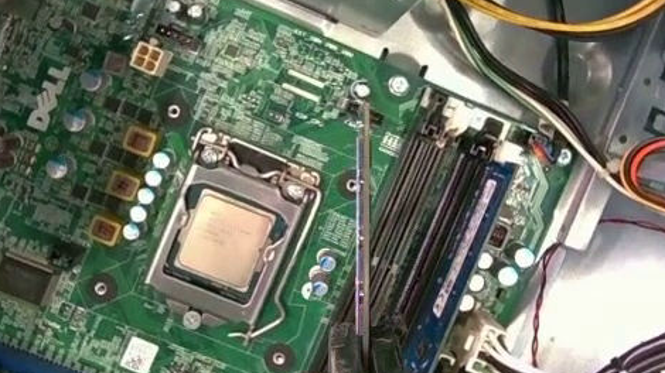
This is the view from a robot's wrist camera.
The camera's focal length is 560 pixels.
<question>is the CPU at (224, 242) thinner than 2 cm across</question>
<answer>no</answer>
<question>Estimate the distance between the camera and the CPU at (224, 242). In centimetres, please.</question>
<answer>21.4</answer>
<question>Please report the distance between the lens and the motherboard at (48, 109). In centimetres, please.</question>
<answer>21.6</answer>
